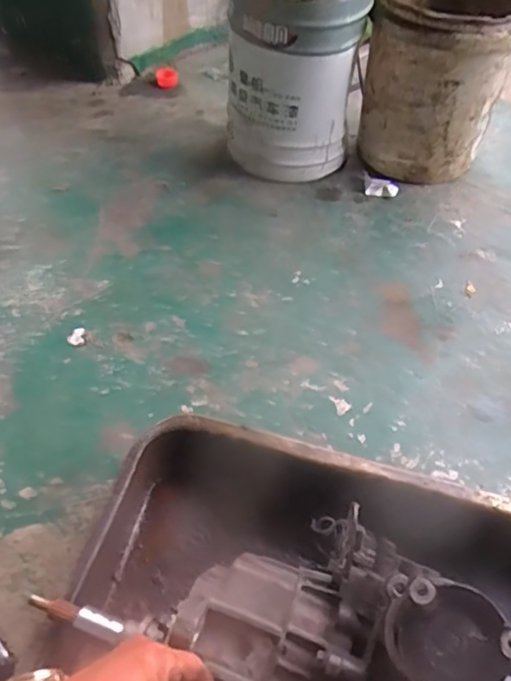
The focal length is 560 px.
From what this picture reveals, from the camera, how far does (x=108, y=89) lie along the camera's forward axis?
129.5 cm

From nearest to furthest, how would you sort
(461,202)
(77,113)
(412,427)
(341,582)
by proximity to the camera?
1. (341,582)
2. (412,427)
3. (461,202)
4. (77,113)

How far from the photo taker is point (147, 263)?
95.8 centimetres

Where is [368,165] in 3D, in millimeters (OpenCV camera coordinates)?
(224, -348, 1126)

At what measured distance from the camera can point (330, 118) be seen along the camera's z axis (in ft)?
3.35

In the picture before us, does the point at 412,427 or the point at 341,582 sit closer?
the point at 341,582

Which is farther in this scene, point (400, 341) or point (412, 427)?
point (400, 341)

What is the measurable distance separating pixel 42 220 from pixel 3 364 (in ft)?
1.05

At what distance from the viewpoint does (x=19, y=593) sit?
0.64 meters

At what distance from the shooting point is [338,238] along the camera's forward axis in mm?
1018

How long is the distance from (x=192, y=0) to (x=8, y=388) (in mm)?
1040

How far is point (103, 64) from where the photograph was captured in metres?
1.33

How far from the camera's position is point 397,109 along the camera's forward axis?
1.00m

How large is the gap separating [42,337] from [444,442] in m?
0.61

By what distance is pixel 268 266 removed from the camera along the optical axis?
98.0cm

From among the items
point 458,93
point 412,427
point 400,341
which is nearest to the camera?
point 412,427

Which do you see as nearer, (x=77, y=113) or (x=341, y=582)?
(x=341, y=582)

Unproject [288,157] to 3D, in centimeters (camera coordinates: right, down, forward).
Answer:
(6.2, -34.4, 106.7)

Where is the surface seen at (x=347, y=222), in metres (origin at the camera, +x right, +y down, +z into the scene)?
(0.171, -0.219, 1.050)

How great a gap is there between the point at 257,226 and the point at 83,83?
645 mm

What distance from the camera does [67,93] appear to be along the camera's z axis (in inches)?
50.93

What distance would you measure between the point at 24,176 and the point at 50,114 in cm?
19.6

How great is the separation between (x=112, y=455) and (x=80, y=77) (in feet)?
3.43
